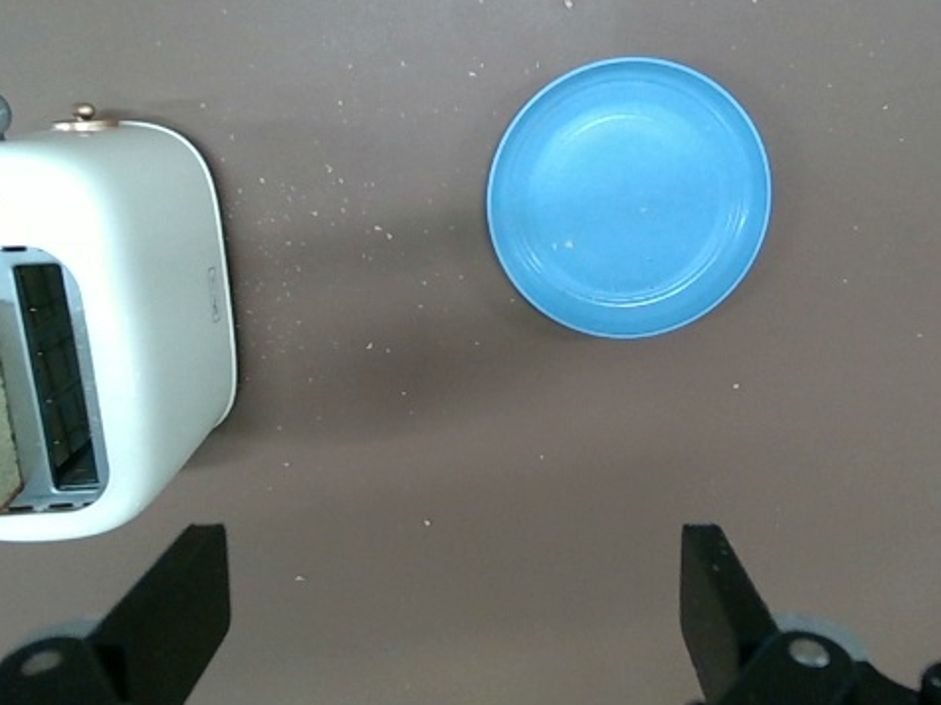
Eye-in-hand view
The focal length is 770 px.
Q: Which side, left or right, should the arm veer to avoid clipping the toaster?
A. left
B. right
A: B. right
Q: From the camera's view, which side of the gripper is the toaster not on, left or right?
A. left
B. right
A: B. right
